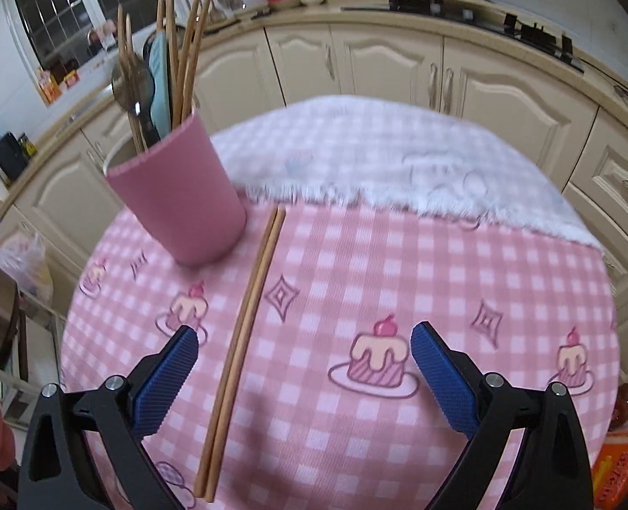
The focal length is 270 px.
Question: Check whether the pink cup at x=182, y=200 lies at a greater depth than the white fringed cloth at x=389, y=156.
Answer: no

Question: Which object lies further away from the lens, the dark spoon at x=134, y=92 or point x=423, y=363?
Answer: the dark spoon at x=134, y=92

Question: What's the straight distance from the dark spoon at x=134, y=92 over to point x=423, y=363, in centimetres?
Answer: about 23.4 cm

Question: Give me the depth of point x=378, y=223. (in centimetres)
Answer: about 20.3 cm

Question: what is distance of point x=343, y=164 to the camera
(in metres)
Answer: about 0.245 m

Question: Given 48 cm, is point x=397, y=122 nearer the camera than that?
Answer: yes

